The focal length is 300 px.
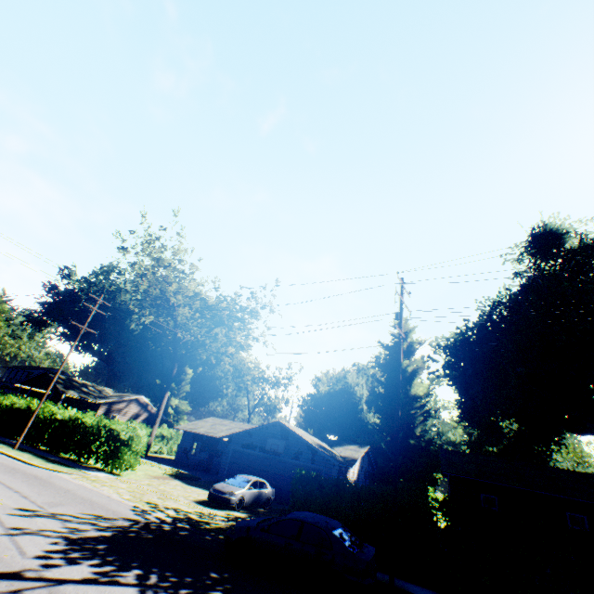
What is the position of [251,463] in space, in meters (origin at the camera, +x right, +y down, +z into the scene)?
(-3.87, 14.34, 25.56)

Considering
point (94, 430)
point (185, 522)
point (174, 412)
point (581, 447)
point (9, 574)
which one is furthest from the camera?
point (581, 447)

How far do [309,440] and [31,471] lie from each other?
1787cm

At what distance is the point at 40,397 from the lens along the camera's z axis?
44812 millimetres

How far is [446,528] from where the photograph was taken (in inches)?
461

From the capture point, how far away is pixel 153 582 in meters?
7.18

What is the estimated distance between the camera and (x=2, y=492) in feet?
36.6

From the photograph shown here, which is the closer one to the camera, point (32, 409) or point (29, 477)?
point (29, 477)

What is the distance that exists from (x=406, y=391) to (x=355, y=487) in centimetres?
2986

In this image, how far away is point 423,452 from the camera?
35.5 m

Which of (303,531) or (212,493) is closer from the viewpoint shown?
(303,531)

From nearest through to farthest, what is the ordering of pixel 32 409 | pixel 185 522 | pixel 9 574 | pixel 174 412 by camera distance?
1. pixel 9 574
2. pixel 185 522
3. pixel 32 409
4. pixel 174 412

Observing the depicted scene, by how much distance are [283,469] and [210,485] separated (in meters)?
5.83

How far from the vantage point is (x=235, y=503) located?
1650cm

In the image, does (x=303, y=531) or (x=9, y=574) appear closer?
(x=9, y=574)

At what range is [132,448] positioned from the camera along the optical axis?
1961 centimetres

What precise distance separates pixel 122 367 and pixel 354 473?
56.3 meters

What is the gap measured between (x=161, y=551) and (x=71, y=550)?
2423mm

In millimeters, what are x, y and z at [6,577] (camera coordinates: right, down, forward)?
(-5936, 5746, 6078)

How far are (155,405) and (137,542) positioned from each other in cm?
5681

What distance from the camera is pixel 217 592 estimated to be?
738 centimetres

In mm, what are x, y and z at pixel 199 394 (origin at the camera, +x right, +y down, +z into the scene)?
(-23985, 23985, 72750)

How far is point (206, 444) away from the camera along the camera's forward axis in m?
33.6
